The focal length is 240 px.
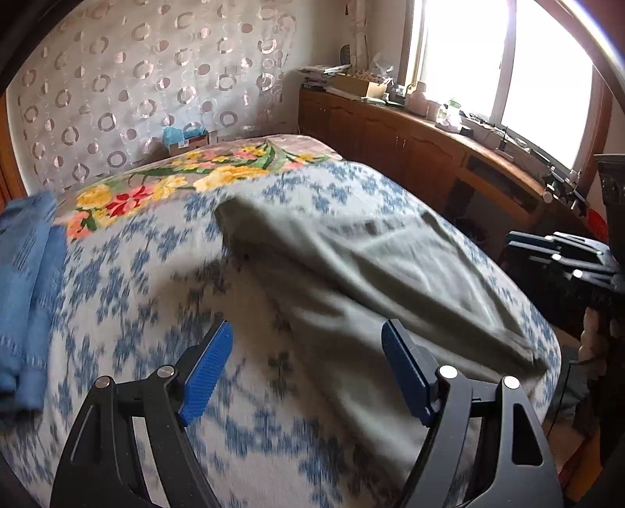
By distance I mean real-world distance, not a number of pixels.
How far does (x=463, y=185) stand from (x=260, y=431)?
1401mm

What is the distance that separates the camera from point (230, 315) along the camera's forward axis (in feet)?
0.578

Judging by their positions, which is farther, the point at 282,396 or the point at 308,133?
the point at 308,133

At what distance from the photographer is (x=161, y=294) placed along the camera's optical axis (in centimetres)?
18.3

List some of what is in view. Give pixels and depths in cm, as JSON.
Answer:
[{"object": "blue-and-white patterned bed cover", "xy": [129, 281], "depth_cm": 18.7}, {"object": "wooden cabinet", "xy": [391, 137], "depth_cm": 122.7}]

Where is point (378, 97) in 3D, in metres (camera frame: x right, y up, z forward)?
(0.493, 1.117, 1.295)

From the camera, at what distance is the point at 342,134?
152.5 centimetres

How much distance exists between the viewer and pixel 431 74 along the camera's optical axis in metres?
1.142

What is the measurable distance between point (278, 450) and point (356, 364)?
7.5 cm

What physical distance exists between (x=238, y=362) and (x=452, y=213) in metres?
1.426

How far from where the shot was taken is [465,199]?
3.835 ft

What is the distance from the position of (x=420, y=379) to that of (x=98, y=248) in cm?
33.0

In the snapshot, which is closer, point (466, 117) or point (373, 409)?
point (373, 409)

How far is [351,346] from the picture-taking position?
0.146 m

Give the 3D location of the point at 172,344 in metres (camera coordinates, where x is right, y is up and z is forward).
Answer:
(-0.099, -0.060, 0.153)

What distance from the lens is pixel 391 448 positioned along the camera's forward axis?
105 mm

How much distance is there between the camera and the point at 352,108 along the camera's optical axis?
1.349 meters

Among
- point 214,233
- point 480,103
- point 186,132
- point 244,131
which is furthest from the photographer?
point 244,131
